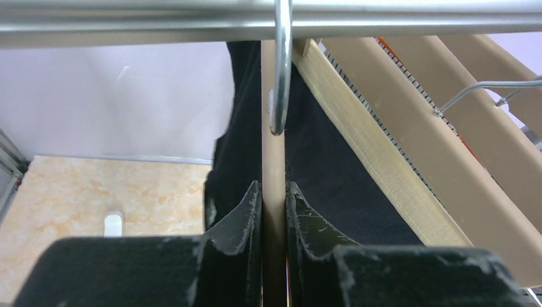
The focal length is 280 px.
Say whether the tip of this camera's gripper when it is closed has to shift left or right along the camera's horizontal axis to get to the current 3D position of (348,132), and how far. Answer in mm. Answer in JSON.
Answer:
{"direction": "right", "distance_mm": 55}

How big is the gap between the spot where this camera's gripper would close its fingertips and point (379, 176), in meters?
0.091

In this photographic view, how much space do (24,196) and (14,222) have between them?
50mm

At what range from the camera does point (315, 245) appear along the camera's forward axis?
71 mm

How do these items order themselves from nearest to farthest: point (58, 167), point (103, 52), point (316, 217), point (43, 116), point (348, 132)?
point (316, 217)
point (348, 132)
point (103, 52)
point (43, 116)
point (58, 167)

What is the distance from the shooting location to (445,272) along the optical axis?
3.2cm

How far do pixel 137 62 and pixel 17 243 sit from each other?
1.258ft

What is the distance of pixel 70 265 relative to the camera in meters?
0.033

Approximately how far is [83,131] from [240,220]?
1.866 feet

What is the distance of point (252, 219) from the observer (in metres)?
0.094

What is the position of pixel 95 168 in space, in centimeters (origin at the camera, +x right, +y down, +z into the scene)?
(-38.0, 3.2, 57.7)

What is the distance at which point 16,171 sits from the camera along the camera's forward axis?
1.817 feet

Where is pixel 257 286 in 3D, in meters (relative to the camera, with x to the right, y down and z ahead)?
(-0.006, 0.048, 0.099)

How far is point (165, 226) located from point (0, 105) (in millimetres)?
344

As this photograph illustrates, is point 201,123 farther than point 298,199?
Yes

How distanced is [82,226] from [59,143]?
0.177 meters

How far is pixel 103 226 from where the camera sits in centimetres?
52.0

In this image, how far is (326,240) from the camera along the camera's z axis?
2.98 inches

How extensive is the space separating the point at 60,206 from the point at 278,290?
588 mm

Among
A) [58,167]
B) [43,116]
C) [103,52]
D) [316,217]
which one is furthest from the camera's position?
[58,167]

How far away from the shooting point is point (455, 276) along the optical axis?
0.031m

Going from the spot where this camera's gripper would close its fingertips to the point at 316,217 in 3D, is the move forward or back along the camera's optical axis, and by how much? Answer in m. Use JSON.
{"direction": "back", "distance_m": 0.053}

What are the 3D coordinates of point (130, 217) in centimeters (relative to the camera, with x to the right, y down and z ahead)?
(-28.7, 12.5, 54.0)

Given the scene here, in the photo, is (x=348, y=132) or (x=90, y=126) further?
(x=90, y=126)

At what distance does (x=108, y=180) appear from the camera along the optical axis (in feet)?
1.872

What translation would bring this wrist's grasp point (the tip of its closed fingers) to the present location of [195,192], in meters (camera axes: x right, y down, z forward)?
(-0.174, 0.065, 0.449)

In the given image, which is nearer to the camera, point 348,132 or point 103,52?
point 348,132
